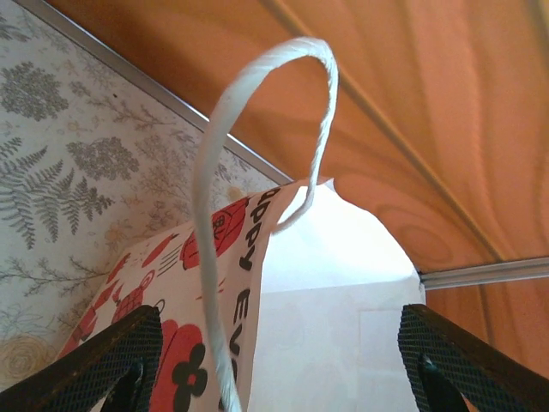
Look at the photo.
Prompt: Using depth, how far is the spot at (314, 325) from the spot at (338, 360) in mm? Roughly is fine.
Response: 32 millimeters

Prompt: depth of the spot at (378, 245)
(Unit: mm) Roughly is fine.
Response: 218 millimeters

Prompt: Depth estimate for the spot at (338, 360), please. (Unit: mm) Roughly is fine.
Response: 248 millimeters

